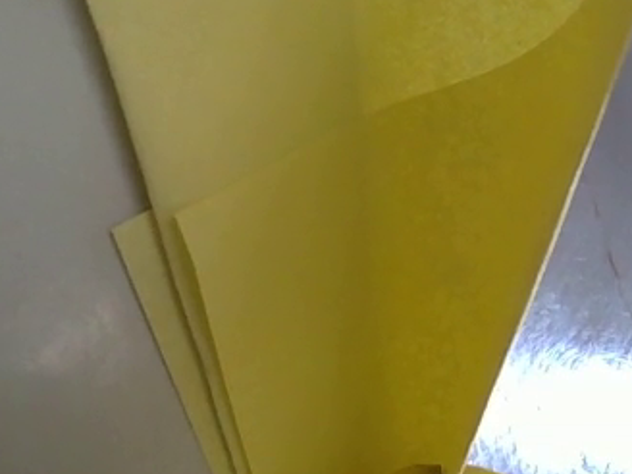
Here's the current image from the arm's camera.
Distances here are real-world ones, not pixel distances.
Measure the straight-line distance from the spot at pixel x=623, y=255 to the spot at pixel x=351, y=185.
around 9.8 centimetres
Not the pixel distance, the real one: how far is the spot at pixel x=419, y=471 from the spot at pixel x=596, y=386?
around 8.6 centimetres
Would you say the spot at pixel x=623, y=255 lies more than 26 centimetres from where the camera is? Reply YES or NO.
NO
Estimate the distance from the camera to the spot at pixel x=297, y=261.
around 8.6 centimetres
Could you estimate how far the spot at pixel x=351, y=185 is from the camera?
around 9.2 centimetres
